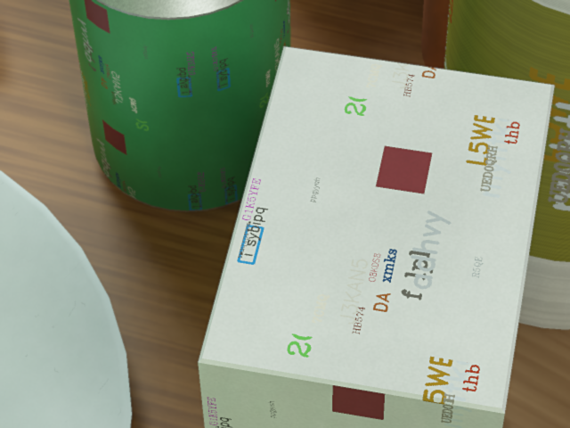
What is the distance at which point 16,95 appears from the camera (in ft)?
2.258

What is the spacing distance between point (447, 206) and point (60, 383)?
0.649ft

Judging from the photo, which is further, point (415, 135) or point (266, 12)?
point (266, 12)

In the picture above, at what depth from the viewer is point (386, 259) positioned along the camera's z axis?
1.431 ft

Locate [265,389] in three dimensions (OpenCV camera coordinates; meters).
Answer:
(-0.004, 0.041, 0.424)

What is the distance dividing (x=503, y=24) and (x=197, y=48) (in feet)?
0.359

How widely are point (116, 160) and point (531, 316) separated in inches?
6.10

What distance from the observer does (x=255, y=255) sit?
43.7 cm

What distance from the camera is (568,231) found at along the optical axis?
1.892ft

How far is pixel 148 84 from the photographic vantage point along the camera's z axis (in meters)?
0.595

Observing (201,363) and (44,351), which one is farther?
(44,351)

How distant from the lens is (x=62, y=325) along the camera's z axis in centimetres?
60.8

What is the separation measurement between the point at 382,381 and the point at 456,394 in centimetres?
1.7

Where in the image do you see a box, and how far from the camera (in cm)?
(378, 250), 43.8 cm

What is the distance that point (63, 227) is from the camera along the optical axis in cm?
62.7

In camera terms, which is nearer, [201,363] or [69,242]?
[201,363]

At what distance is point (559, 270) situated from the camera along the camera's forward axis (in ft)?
1.951

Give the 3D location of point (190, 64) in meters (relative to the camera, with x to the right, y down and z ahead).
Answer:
(-0.031, -0.048, 0.586)
